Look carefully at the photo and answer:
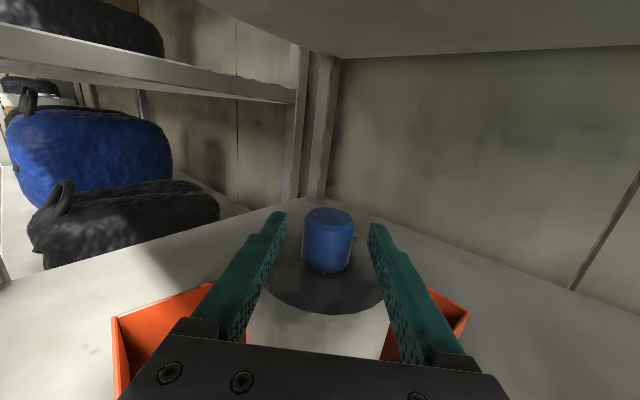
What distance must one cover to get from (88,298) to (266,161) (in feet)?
1.887

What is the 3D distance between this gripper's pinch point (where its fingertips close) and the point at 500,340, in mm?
237

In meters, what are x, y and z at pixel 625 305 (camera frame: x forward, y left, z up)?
(0.326, -0.433, -0.150)

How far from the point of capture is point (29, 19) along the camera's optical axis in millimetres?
441

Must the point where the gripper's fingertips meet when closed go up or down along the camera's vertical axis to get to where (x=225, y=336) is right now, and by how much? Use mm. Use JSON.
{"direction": "down", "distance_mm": 22}

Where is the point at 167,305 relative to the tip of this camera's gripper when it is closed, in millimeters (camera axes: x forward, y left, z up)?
(17, 127, -64)

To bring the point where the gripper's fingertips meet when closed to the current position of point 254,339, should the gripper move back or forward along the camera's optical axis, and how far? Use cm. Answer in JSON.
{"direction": "back", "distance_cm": 2.2}

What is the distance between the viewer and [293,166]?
24.23 inches

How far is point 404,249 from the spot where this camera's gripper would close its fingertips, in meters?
0.275

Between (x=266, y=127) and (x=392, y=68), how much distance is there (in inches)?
16.26

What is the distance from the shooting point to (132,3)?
696mm

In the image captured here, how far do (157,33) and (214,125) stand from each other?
34.2 cm

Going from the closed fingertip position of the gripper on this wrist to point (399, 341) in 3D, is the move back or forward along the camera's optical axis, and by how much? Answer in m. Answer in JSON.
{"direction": "back", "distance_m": 0.079}

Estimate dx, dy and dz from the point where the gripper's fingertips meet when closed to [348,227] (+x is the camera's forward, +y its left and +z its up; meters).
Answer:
(-0.024, -0.012, 0.003)

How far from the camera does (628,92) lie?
0.943 ft

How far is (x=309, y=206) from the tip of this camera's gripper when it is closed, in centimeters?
36.1

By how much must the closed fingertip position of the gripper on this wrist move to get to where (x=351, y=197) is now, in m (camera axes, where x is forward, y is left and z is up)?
(0.411, -0.074, 0.027)

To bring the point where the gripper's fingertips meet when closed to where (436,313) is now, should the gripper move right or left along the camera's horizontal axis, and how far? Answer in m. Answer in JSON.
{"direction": "right", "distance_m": 0.038}

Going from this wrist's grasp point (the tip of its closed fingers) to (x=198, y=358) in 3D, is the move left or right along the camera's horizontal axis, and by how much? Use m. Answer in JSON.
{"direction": "left", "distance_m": 0.032}

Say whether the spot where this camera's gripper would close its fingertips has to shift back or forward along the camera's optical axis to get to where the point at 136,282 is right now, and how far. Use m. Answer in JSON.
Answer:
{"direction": "forward", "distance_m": 0.092}
